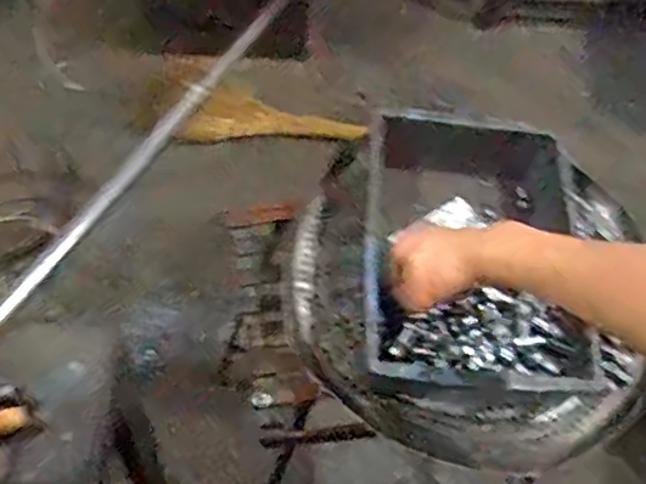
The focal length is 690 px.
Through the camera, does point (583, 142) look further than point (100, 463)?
Yes

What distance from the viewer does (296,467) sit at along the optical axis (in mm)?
619

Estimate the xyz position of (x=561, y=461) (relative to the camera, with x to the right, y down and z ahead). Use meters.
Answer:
(0.217, 0.201, 0.641)

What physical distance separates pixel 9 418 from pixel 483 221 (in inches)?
20.28

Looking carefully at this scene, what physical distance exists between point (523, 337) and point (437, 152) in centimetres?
22.7

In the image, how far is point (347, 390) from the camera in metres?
0.65

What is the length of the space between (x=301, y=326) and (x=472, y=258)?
212 millimetres

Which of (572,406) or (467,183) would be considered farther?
(467,183)

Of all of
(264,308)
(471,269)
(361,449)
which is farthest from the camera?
(264,308)

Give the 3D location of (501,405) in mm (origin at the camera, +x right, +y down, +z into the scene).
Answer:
(172, 158, 674)

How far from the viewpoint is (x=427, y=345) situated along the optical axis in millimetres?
619

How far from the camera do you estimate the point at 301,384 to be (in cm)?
65.4

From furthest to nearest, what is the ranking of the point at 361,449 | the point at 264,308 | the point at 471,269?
the point at 264,308
the point at 361,449
the point at 471,269

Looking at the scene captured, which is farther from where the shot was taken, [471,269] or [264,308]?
[264,308]

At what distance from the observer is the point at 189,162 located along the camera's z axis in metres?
0.77

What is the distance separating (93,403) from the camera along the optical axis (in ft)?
1.93

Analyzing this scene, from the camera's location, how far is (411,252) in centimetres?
59.1

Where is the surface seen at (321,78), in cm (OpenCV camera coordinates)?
(-0.2, -19.8, 83.8)

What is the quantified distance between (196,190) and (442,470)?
1.271 ft

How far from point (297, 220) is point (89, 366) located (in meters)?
0.28

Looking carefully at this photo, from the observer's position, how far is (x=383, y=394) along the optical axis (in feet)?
2.16

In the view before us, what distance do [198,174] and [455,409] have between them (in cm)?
37.0

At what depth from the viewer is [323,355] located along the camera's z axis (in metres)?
0.67
